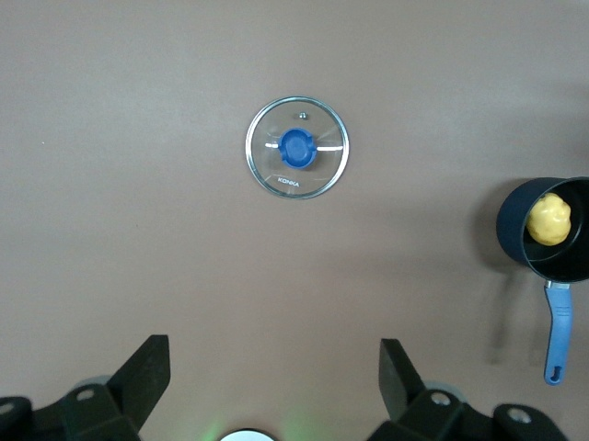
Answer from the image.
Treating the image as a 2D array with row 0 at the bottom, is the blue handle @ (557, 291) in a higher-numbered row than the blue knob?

no

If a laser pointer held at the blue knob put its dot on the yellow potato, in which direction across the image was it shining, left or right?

right

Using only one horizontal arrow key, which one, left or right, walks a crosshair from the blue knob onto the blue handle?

right

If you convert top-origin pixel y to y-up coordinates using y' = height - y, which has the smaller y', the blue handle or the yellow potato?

the blue handle

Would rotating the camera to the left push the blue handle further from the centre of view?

yes

